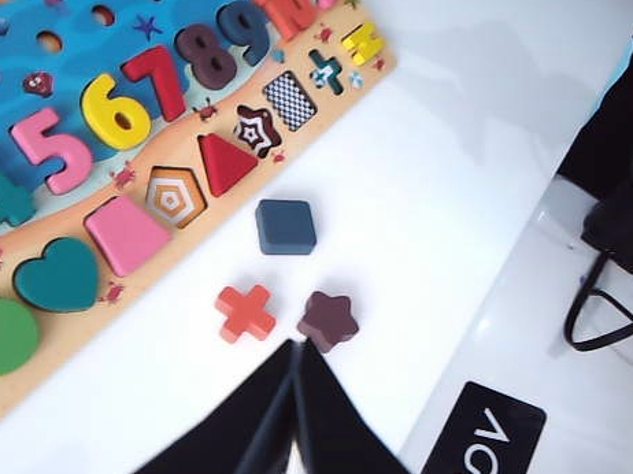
Q: Can I get the width of the cube (inches)? Answer in a sentence.
A: The span of the cube from edge to edge is 1.3 inches.
Q: From the camera, how far is the cube (inches)? Answer in a sentence.
A: The distance between the lens and the cube is 13.7 inches.
